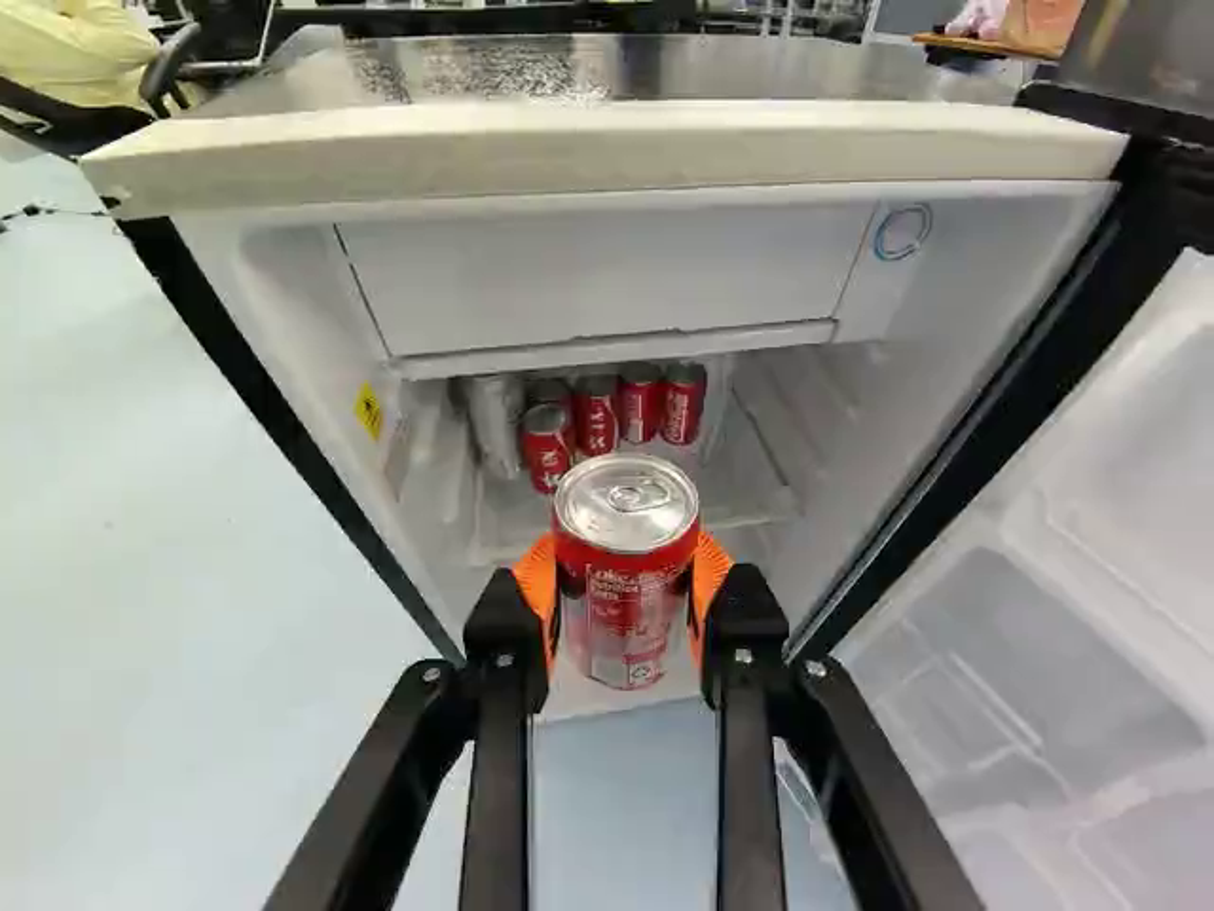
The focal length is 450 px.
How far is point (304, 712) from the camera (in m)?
0.746
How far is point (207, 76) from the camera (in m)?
1.105
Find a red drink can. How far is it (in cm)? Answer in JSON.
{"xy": [545, 422], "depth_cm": 48.5}
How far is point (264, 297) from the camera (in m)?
0.195
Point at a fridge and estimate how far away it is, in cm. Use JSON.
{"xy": [934, 283], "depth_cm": 29.3}
